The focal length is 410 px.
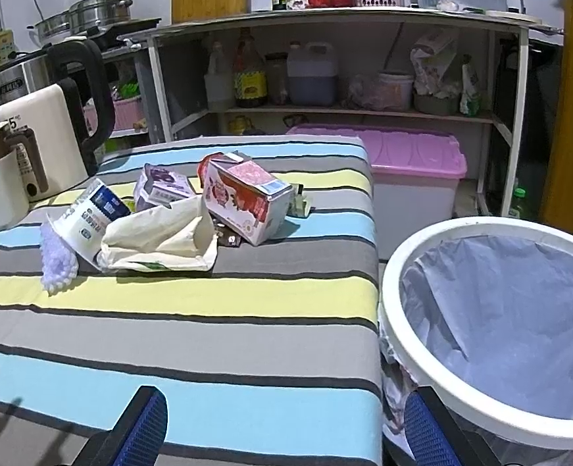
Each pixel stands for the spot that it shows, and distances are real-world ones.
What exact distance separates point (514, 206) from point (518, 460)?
1042mm

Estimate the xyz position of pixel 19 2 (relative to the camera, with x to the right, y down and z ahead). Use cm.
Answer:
(-108.6, -101.3, 121.2)

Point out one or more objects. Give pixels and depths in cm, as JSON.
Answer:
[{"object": "white-rimmed bin", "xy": [526, 336], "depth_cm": 34.7}, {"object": "pink-lidded box", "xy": [418, 165], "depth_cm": 99.6}, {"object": "carton", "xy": [247, 201], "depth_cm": 34.0}]

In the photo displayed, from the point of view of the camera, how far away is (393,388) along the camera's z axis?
0.241 m

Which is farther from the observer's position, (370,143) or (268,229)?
(370,143)

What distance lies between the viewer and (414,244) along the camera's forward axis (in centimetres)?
32.6

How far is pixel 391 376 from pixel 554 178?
102.1cm

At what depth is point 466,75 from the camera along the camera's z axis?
43.84 inches

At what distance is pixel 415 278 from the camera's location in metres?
0.331

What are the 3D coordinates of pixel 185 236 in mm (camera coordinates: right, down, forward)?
(-83, 2, 324)

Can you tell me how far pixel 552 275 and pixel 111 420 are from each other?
0.390 meters

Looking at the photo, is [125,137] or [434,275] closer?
[434,275]

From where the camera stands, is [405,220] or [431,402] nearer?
[431,402]

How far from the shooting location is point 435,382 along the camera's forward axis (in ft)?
0.667

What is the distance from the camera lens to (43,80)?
49.1 cm

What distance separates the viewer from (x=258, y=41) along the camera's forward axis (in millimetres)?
1312

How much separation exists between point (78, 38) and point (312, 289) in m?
0.485

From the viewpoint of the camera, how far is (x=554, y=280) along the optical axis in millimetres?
329
